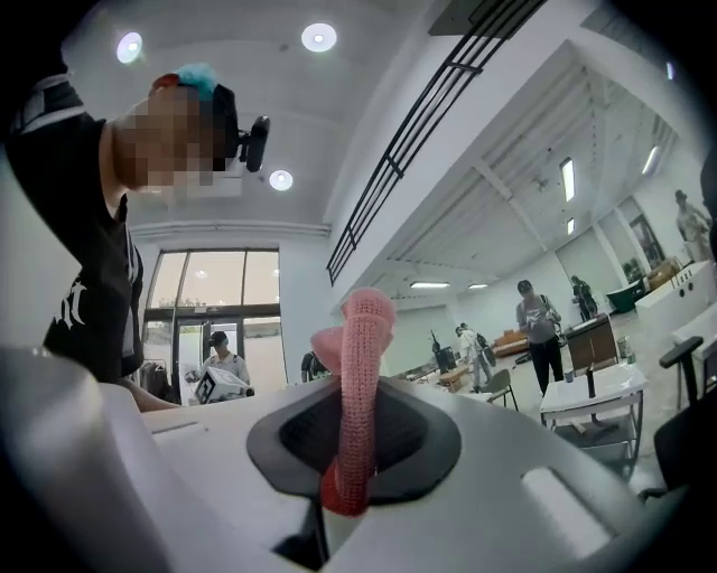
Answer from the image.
Q: the cloth at (360,381) further than 0.04 metres from cam
A: yes
Q: the surface at (298,317) or the surface at (493,181) nearer to camera
A: surface at (493,181)
Q: What's the camera depth reading for the surface at (454,226) in meters?
A: 2.36
Q: Order the surface at (268,264) and the surface at (418,321) by distance to the camera: which is closest?
A: surface at (268,264)
